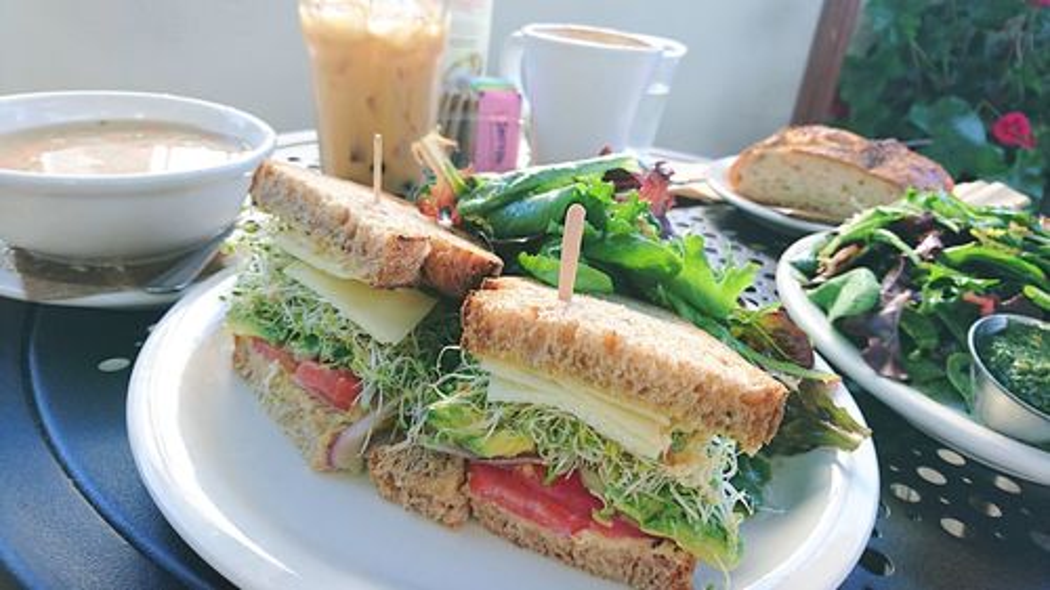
Which one's further back, the white coffee cup at [582, 85] or the salad greens at [631, 261]? Answer: The white coffee cup.
depth of the sandwich half at [343, 307] Answer: 0.402 meters.
Q: distance between the salad greens at [631, 261] and the toasted bread slice at [626, 357]? Answer: 0.073 meters.
how far away is the sliced cheese at [584, 408] from the camera in this shot Answer: 0.357 meters.
Could you estimate how far the bread roll at [832, 171] is from the camera? Answer: 0.674 meters.
